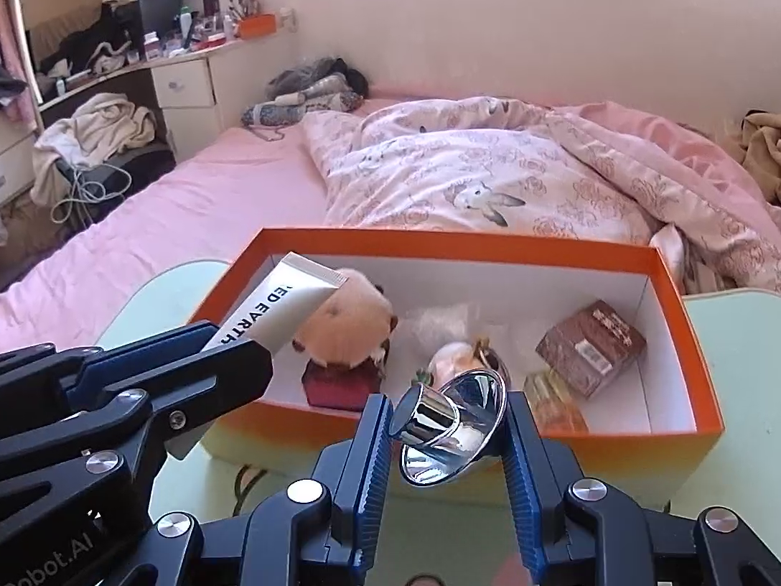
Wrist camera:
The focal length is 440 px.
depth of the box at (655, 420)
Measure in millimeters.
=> 208 mm
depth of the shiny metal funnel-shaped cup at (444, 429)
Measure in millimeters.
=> 108 mm
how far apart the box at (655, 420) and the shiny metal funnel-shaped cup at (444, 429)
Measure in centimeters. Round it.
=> 15 cm
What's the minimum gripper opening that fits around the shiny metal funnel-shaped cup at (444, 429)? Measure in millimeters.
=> 27 mm
